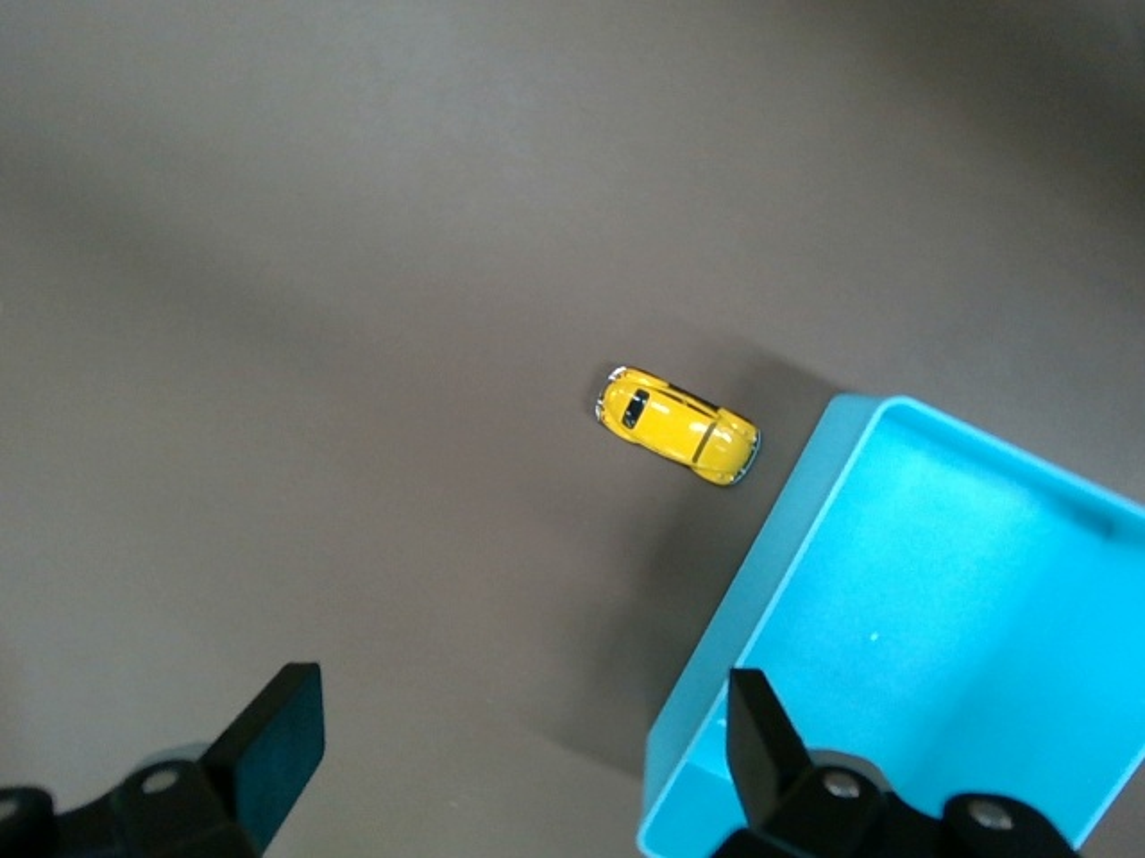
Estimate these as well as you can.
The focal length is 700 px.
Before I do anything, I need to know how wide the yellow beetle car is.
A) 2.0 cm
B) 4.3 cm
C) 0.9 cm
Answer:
B
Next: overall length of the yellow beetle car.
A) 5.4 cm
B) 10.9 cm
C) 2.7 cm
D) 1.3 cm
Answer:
B
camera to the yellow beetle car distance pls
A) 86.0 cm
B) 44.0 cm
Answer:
B
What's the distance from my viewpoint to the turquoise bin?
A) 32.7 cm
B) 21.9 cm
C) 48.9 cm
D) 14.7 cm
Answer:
C
